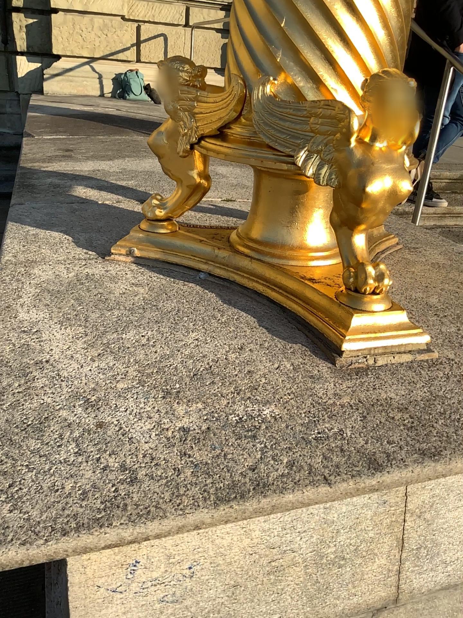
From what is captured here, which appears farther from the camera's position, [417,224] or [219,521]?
[417,224]

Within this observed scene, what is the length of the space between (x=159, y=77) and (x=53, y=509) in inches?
38.1

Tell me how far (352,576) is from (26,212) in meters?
1.43

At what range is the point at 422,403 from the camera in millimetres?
858

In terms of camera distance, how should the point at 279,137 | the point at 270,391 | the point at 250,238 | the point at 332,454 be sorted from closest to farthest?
the point at 332,454
the point at 270,391
the point at 279,137
the point at 250,238

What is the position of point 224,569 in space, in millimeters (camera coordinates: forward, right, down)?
(876, -11, 457)

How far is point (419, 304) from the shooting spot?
3.99ft

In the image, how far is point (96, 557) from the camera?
79 centimetres

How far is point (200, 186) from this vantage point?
1.32 metres

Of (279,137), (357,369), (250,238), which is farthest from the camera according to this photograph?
(250,238)

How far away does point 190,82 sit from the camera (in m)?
1.17

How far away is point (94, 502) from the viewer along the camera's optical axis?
24.3 inches

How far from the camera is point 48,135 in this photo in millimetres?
3006

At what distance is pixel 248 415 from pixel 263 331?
271 millimetres

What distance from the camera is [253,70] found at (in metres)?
1.06

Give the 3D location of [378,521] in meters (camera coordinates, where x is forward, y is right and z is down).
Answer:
(0.98, 0.28, 0.42)

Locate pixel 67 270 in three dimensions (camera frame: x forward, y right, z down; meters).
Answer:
(1.26, -0.40, -0.08)

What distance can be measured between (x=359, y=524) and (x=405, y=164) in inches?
26.7

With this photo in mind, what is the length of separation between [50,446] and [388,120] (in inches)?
30.4

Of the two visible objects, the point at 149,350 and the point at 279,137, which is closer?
the point at 149,350

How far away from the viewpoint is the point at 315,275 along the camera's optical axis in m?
1.12

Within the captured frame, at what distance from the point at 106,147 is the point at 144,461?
2402 mm

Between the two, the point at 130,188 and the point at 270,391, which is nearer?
the point at 270,391
